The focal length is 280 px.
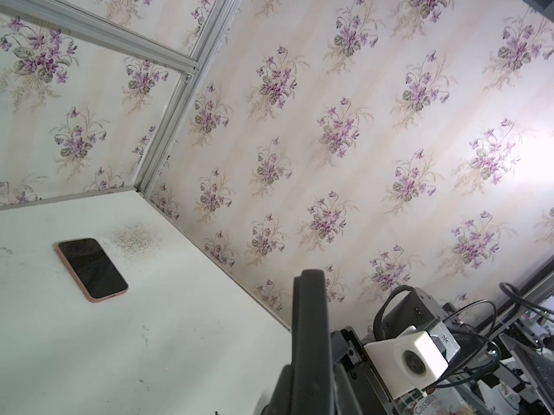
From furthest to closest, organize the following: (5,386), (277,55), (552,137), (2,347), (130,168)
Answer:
(130,168)
(277,55)
(552,137)
(2,347)
(5,386)

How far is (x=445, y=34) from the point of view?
63.4 cm

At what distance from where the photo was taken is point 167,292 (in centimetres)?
69.3

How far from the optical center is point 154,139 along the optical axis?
3.051ft

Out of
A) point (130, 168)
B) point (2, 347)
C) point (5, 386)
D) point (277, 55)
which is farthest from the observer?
point (130, 168)

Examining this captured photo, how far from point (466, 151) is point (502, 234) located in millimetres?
220

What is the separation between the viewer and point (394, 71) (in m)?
0.69

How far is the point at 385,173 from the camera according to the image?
0.73m

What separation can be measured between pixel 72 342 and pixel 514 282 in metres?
0.97

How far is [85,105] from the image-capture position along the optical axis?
709mm

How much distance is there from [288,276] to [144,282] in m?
0.40

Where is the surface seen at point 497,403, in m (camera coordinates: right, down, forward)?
(0.928, 0.776, 1.037)

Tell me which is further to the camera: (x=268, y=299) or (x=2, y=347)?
(x=268, y=299)

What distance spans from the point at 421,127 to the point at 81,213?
864 millimetres

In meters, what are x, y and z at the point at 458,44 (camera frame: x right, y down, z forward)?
(0.432, -0.362, 0.626)

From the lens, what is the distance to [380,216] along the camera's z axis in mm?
755

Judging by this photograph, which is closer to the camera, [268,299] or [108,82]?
[108,82]

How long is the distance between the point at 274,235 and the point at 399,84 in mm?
527

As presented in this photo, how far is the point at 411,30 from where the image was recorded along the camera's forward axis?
2.163 ft

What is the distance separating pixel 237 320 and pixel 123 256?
30.8 centimetres

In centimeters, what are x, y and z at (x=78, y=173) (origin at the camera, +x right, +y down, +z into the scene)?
(-49.8, -8.0, 79.5)

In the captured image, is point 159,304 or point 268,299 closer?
point 159,304

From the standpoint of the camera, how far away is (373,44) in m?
0.69
